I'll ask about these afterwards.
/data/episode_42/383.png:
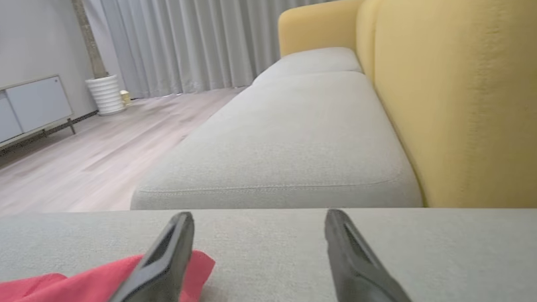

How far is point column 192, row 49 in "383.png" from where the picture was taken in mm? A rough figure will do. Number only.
3837
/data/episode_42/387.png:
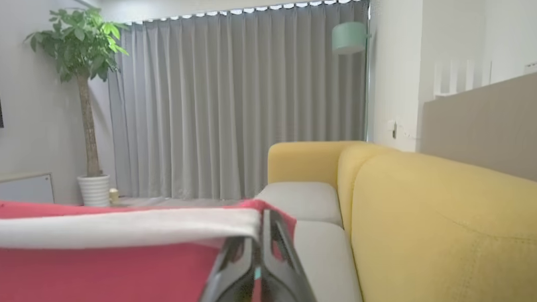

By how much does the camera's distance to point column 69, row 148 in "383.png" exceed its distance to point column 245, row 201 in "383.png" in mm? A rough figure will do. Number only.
1762
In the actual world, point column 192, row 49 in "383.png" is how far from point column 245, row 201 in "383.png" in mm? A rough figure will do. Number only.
3584
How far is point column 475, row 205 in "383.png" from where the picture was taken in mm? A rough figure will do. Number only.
466
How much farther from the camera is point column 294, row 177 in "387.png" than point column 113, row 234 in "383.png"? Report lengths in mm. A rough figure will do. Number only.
2395
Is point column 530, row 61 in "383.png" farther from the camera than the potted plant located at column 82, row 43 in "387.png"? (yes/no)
no
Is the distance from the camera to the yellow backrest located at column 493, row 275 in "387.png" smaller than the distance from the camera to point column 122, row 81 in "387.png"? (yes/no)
yes
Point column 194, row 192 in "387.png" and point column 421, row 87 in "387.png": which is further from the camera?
point column 194, row 192 in "387.png"
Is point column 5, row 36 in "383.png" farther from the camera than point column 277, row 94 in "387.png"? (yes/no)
no
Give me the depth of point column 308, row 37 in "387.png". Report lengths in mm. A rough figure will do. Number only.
3665
